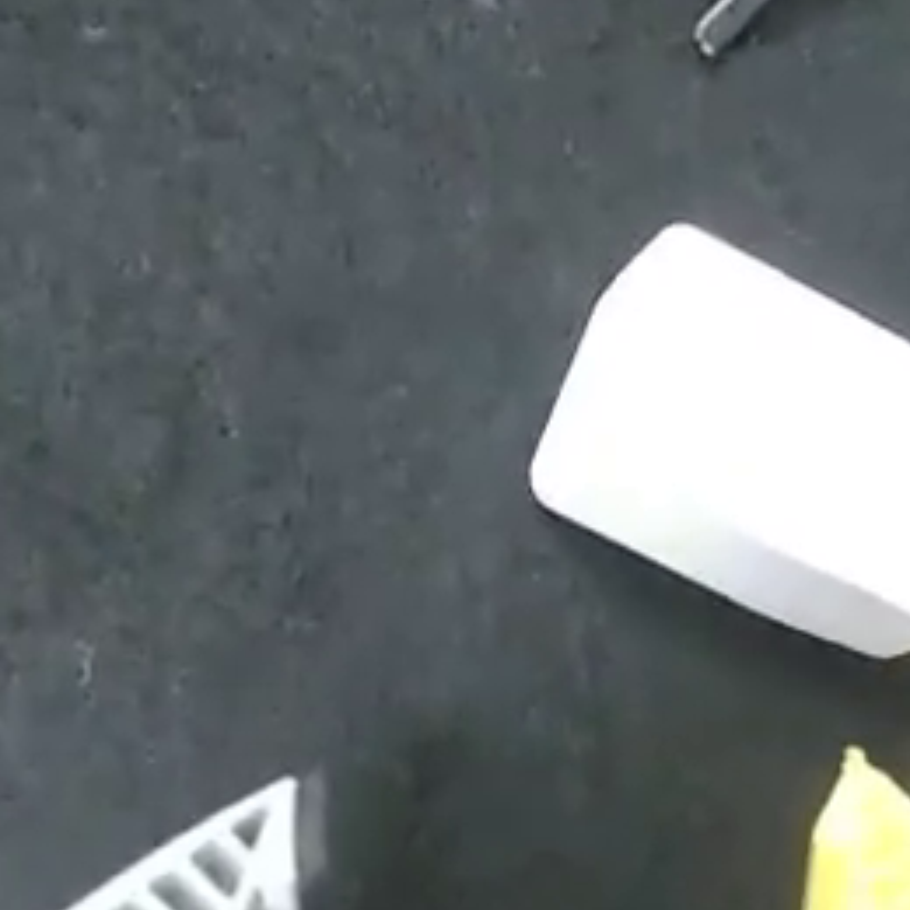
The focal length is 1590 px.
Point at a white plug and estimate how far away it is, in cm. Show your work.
Pixel: (747, 435)
Edges: (735, 601), (874, 322)
Apparent span = sqrt((874 - 735)**2 + (601 - 322)**2) = 312 px
Actual span ~ 3.4 cm
Distance = focal length * actual span / apparent span = 1590 * 3.4 / 312 = 17.3 cm
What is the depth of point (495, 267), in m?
0.189
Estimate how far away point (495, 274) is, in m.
0.188
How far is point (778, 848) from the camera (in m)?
0.175
